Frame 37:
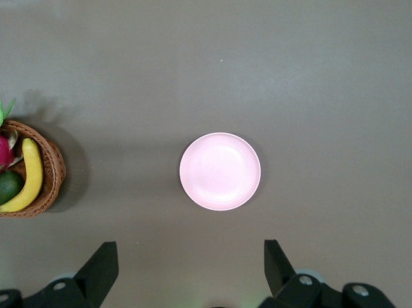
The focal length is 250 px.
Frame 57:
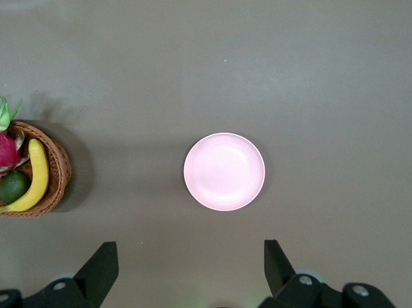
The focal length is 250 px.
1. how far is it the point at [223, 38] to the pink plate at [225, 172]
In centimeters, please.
31.4 centimetres
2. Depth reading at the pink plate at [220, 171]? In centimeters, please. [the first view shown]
61.6 centimetres
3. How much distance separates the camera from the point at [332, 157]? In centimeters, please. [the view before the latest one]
60.2 centimetres
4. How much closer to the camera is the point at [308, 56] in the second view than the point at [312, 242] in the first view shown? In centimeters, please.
8.8 centimetres
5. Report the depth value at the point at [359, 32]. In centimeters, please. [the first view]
54.6 centimetres
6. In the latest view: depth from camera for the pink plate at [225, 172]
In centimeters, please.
61.6 centimetres
